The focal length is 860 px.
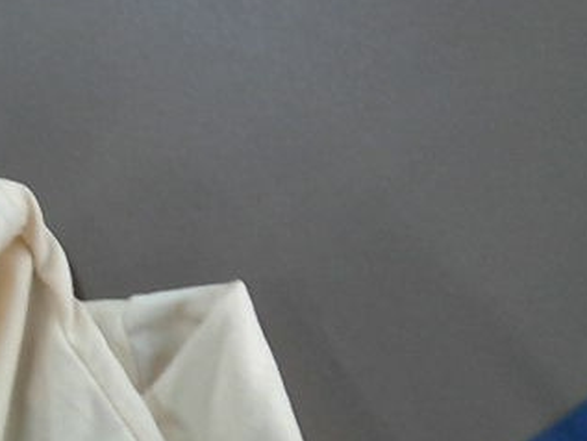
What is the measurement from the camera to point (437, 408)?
22.5 centimetres

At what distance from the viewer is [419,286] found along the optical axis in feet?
0.758

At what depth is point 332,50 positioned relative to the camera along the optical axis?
24.5 centimetres

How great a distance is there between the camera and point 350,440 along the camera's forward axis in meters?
0.225

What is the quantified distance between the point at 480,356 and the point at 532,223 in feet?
0.122

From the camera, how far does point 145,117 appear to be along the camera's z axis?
24.5 centimetres

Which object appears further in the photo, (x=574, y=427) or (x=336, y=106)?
(x=336, y=106)

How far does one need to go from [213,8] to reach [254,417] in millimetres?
117

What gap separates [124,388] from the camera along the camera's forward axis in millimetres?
219

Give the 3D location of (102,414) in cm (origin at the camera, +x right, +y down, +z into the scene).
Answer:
(-5.0, 5.1, 21.9)

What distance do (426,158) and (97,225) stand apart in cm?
9.3

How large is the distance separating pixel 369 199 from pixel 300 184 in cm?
1.9

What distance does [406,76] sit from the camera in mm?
241

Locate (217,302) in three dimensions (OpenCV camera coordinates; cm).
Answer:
(-2.0, 2.2, 22.3)

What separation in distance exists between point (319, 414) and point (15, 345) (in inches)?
3.31

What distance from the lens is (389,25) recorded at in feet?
0.802

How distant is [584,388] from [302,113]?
102 millimetres

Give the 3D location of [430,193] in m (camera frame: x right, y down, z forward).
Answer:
(0.036, -0.007, 0.235)

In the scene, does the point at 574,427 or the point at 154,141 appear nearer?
the point at 574,427

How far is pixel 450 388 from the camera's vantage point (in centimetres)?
22.6
